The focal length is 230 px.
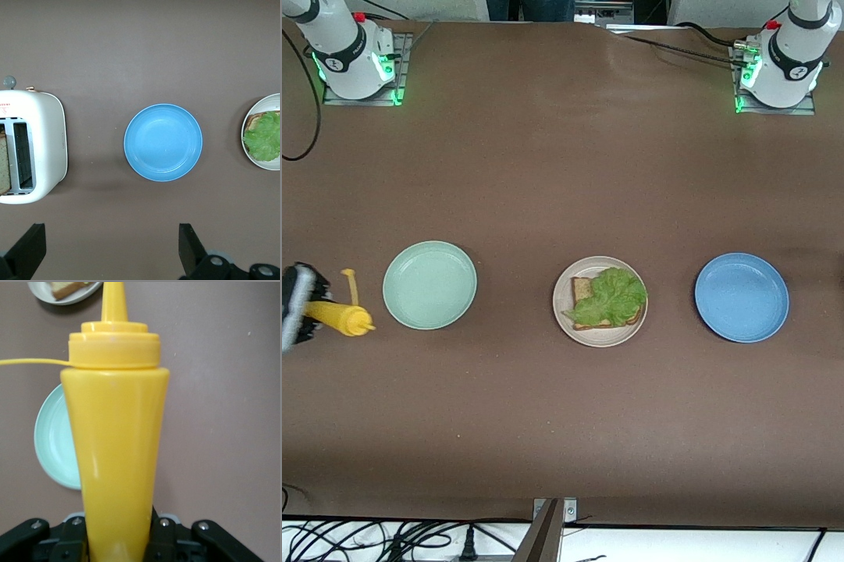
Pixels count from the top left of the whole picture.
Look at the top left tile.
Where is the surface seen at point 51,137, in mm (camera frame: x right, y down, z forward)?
(-181, -5, 450)

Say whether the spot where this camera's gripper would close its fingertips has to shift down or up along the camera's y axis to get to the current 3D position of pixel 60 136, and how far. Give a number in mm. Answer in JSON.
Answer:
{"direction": "up", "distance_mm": 72}

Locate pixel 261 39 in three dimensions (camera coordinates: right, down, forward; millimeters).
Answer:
(301, -250, 580)

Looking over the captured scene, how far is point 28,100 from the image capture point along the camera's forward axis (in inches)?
16.01

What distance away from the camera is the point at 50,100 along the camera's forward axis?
49.3cm

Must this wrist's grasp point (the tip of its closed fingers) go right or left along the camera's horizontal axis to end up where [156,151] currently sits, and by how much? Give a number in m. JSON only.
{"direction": "right", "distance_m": 0.062}

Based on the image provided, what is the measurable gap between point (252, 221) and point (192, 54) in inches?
19.15

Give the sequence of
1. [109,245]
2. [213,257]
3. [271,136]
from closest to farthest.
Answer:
[213,257], [271,136], [109,245]

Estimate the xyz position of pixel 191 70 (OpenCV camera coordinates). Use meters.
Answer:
(0.128, -0.175, 0.577)

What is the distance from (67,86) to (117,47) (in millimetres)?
157

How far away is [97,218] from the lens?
2.011ft

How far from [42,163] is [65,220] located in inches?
10.06

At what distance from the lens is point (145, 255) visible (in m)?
0.639

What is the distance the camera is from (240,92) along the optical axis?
59.6 cm

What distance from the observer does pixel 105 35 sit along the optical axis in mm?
549

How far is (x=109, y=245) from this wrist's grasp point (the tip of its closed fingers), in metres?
0.524

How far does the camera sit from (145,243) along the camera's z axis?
2.076 ft

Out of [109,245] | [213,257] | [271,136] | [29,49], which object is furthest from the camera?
[109,245]

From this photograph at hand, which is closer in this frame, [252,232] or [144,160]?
[144,160]

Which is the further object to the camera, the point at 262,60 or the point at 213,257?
the point at 262,60

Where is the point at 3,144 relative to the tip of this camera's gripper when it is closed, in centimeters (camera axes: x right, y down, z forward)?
(-23.4, -5.6, 24.2)

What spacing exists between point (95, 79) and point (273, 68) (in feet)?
1.491

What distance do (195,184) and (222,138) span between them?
0.466 ft

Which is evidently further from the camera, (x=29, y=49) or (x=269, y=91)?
(x=269, y=91)

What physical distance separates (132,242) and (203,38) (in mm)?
574

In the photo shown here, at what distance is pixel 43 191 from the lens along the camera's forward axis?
433mm

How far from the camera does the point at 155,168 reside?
0.597 meters
